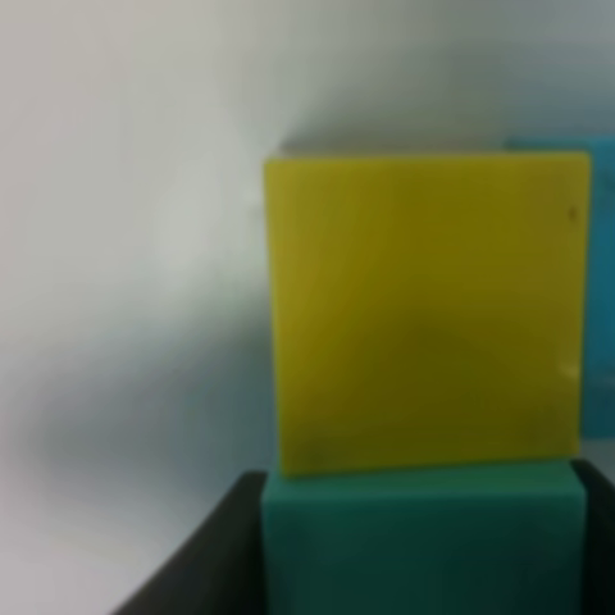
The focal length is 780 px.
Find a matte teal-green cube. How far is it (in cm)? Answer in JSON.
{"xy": [422, 537], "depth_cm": 11.1}
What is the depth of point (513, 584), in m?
0.114
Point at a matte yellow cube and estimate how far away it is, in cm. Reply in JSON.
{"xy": [424, 313], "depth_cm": 10.9}
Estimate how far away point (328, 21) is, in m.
0.133
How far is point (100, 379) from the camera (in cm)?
14.2
